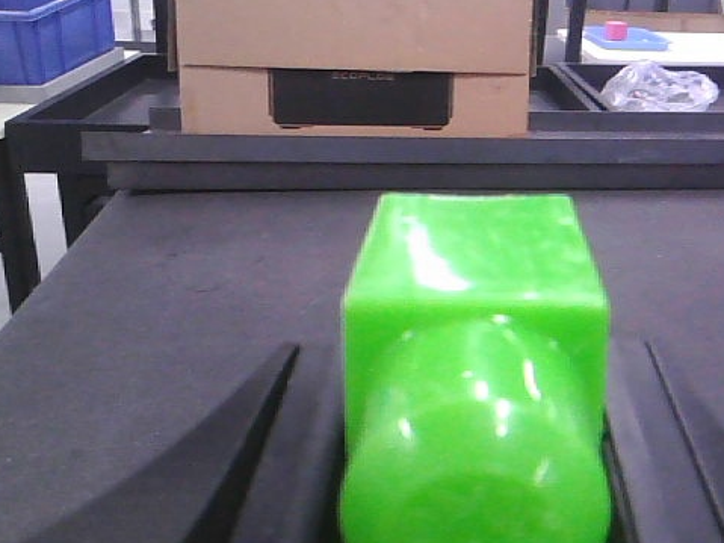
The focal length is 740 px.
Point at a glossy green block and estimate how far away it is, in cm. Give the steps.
Pixel: (476, 288)
Edge pixels: (345, 384), (605, 384)
Size in the image = 605 − 345 = 260 px
Real size ≈ 3.1 cm
Depth = focal length × real size ÷ size in the image = 740 × 3.1 ÷ 260 = 8.8 cm
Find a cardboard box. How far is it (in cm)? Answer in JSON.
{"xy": [351, 44], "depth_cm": 95.7}
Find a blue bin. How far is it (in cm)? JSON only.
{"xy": [53, 23], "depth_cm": 147.9}
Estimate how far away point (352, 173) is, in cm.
99.1
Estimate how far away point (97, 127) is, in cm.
124.3
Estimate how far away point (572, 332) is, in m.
0.09
